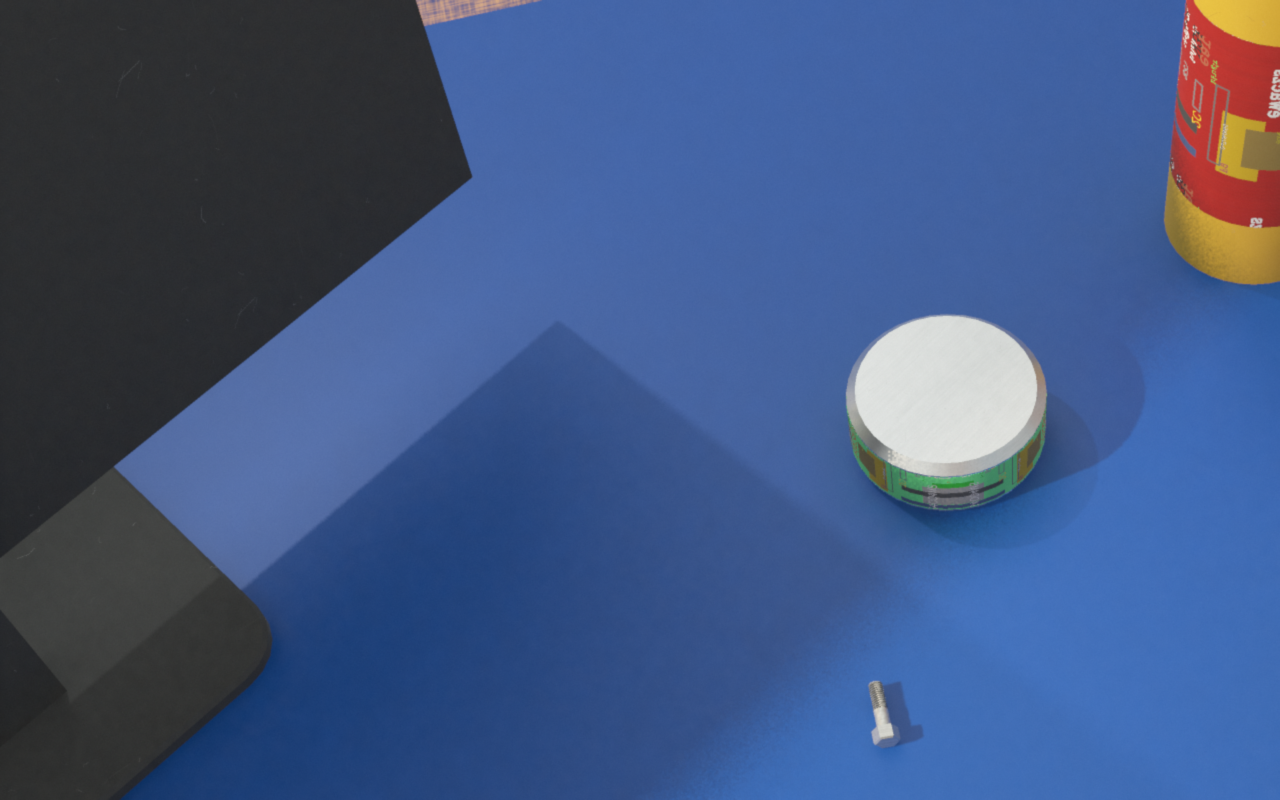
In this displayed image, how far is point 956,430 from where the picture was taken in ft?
2.76

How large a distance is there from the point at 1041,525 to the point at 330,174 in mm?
335

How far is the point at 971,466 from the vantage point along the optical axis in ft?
2.73

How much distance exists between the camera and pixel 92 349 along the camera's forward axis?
2.625 ft

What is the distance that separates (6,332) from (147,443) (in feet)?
0.62

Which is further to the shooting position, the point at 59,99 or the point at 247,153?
the point at 247,153

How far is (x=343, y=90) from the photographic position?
0.82 meters

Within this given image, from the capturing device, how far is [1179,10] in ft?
3.31

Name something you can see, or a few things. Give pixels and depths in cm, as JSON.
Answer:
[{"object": "can", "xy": [947, 412], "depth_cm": 84.8}]

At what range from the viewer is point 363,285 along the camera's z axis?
3.226 ft

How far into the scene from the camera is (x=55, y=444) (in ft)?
2.67

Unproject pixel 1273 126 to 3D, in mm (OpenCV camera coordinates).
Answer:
(260, -112, 822)

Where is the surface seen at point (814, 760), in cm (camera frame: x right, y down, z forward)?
(7.0, 14.5, 80.4)

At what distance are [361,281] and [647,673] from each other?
267 millimetres

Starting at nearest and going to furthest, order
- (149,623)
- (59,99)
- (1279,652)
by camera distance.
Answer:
(59,99) < (1279,652) < (149,623)

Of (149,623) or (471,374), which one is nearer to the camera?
(149,623)

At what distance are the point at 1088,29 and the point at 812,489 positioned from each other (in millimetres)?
303

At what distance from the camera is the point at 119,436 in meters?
0.84
